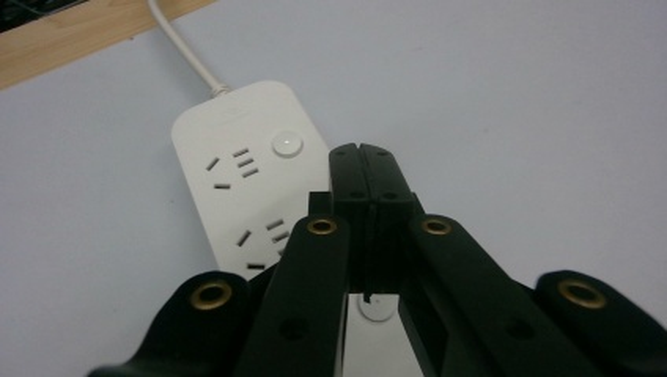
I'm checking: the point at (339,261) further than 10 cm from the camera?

No

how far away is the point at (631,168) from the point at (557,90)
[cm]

Approx. 6.5 cm

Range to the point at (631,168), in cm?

Approx. 19.6 cm

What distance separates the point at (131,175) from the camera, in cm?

Approx. 19.7 cm

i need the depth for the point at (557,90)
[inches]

Approx. 8.8 in

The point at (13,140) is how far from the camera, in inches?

Approx. 8.3 in

